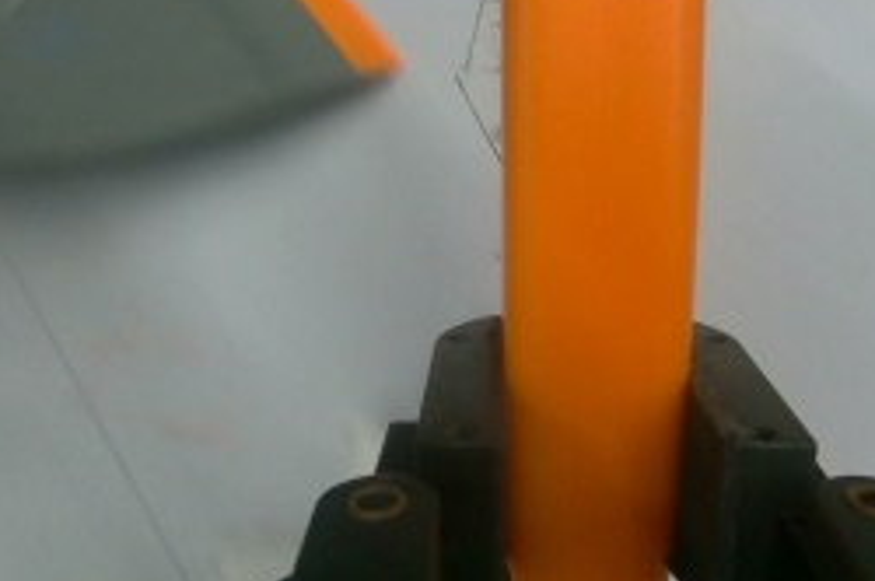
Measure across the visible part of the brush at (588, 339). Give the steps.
Actual size ≈ 2.1 cm
Edges: (505, 339), (691, 339)
Size in pixels = 691 − 505 = 186 px
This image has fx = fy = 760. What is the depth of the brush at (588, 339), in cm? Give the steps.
Distance from the camera = focal length × actual size / size in pixels = 760 × 2.1 / 186 = 8.6 cm
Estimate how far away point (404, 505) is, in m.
0.071
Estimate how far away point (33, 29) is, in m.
0.266
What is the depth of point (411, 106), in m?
0.248
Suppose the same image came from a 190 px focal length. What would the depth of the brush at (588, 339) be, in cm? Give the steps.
Distance from the camera = focal length × actual size / size in pixels = 190 × 2.1 / 186 = 2.1 cm
